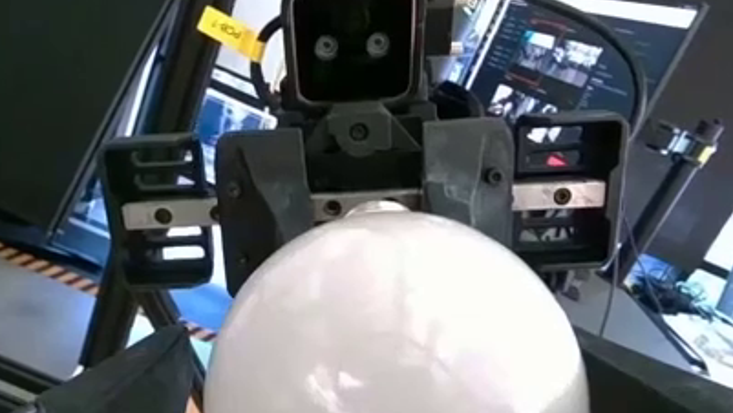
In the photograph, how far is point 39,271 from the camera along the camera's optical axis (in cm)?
238.4

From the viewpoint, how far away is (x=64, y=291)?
2.329m

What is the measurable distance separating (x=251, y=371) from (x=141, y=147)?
14.8cm

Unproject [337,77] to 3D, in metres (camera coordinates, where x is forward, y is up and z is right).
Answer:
(0.217, 0.046, -0.011)

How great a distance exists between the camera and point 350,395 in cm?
7.9

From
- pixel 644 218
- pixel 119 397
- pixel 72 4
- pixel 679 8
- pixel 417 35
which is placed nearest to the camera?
pixel 119 397

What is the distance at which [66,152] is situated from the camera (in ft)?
8.456

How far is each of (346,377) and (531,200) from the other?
0.154 metres

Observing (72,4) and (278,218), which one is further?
(72,4)

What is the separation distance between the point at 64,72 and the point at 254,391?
288.1 centimetres

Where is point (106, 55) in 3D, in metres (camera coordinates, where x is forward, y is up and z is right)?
(2.553, 0.661, -1.140)

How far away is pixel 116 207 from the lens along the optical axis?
0.673ft

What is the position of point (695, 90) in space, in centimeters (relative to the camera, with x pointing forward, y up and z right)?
(325.1, 59.2, 168.8)

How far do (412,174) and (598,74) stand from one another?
0.921 meters

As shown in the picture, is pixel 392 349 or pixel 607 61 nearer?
pixel 392 349

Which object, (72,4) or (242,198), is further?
(72,4)

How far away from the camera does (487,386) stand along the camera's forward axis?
0.080 meters

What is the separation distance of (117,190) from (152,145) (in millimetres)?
21

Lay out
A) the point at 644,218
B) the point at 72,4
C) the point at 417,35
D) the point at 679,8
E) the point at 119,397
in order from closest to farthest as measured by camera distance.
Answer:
the point at 119,397
the point at 417,35
the point at 679,8
the point at 644,218
the point at 72,4

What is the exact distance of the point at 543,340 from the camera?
3.39 inches

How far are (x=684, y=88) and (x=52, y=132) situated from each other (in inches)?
123.17

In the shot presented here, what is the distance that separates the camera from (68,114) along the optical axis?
2.567m

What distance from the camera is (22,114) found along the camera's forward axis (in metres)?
2.581
